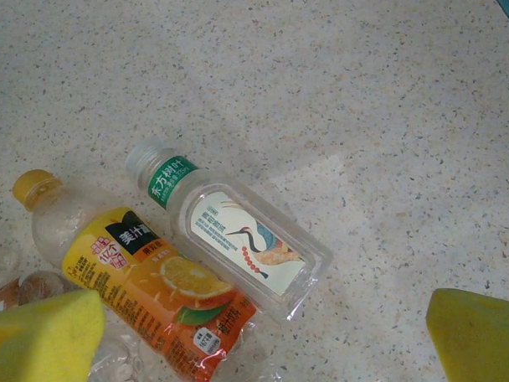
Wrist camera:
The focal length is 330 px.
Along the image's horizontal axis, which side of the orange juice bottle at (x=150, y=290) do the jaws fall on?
right
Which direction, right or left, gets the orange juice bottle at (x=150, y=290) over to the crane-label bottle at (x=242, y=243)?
right
